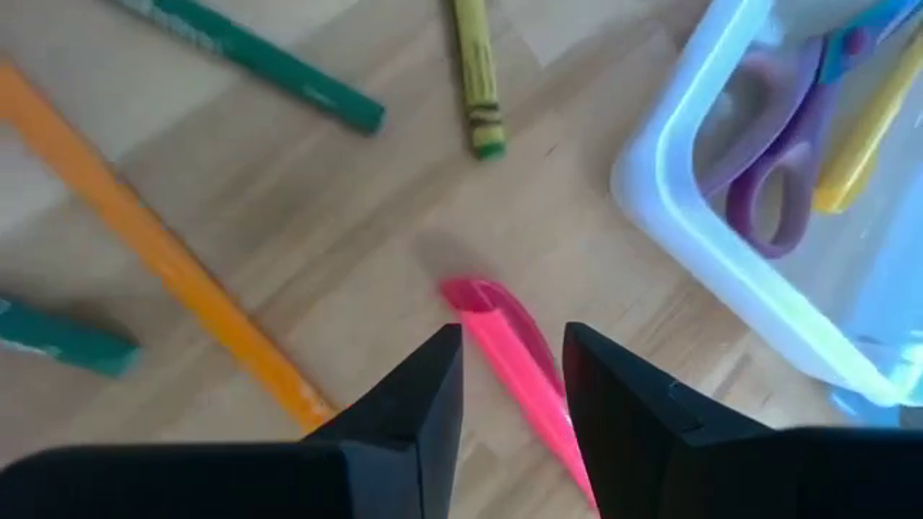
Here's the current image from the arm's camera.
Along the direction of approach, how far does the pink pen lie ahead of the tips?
1.9 cm
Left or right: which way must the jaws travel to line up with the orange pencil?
left
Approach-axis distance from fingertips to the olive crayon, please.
4.2 cm
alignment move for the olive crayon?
left by 0.9 cm, then up by 5.7 cm
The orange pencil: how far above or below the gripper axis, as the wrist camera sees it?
up by 2.0 cm
